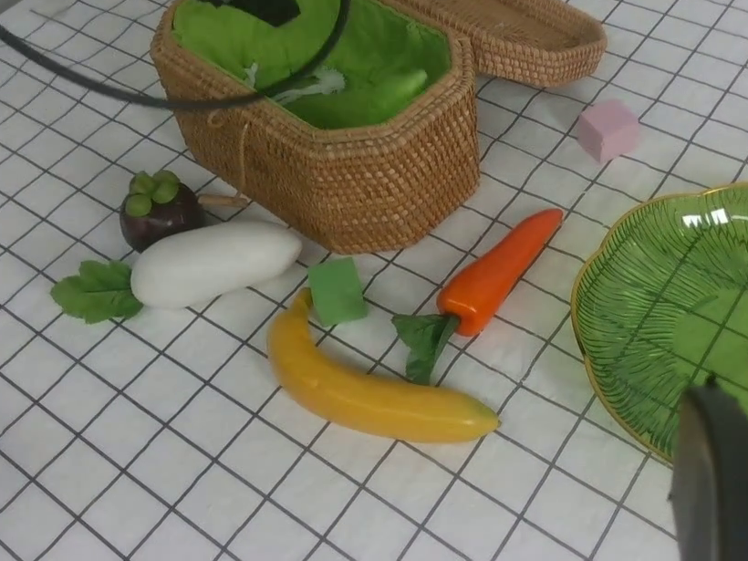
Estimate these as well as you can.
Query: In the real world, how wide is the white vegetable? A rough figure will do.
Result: Around 5cm
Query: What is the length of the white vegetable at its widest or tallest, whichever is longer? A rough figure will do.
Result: Around 13cm
